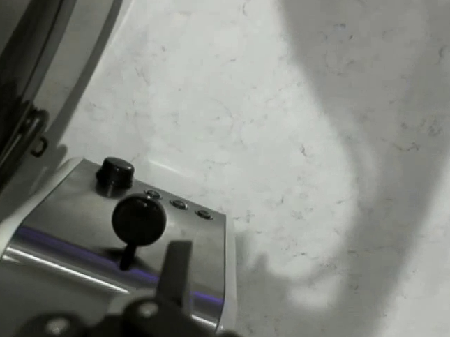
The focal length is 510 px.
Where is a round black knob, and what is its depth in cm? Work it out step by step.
Location: (139, 215)
Edge pixels: (111, 220), (166, 220)
Apparent size = 166 - 111 = 55 px
Physical size ≈ 3.2 cm
Distance = focal length · physical size / apparent size = 510 · 3.2 / 55 = 29.7 cm
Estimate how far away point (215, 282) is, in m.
0.317
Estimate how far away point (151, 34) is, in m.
0.415
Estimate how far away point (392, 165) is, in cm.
45.5
